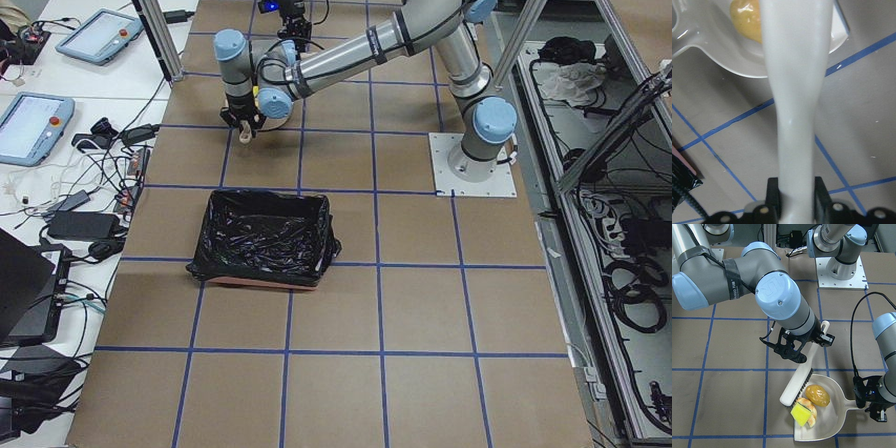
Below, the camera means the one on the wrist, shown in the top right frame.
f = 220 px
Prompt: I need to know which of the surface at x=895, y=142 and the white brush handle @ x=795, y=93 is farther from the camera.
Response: surface at x=895, y=142

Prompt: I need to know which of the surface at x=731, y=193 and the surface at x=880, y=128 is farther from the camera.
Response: surface at x=731, y=193

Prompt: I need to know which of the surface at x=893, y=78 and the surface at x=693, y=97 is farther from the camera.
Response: surface at x=693, y=97

